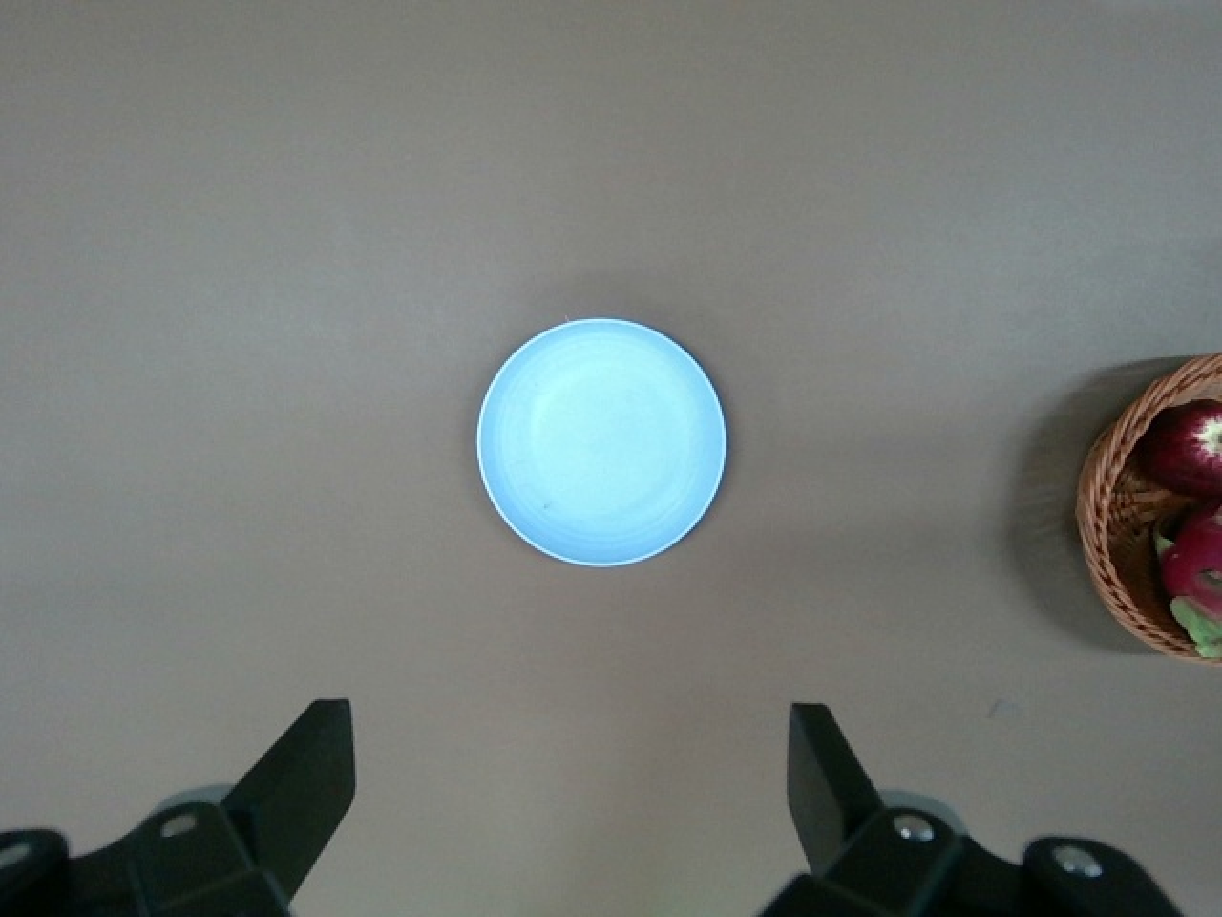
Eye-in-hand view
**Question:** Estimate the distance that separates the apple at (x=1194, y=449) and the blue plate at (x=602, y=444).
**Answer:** about 43 cm

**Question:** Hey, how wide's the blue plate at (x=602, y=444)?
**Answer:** about 20 cm

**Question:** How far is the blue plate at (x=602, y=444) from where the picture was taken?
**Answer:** about 61 cm

